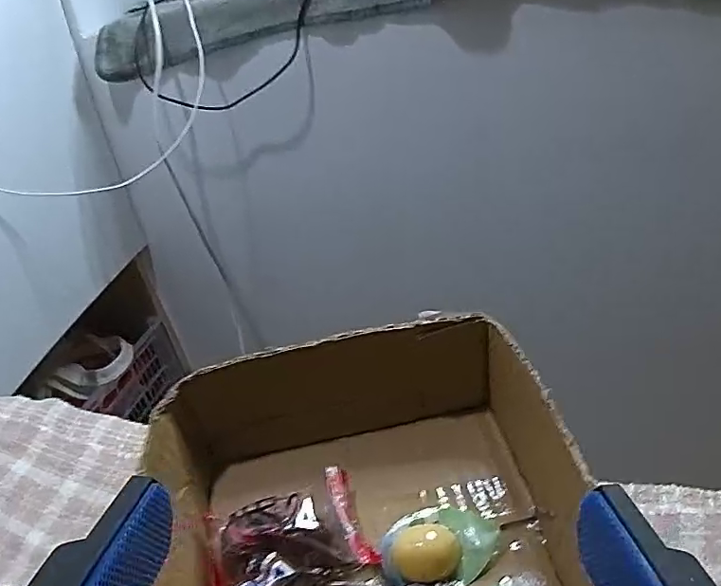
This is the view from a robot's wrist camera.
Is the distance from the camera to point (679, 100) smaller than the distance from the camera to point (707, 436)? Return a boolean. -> true
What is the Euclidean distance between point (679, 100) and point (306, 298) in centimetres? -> 51.3
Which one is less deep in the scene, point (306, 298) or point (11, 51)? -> point (11, 51)
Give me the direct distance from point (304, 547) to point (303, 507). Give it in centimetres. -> 1.7
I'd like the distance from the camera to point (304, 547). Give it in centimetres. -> 21.5
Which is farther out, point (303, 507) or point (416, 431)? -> point (416, 431)
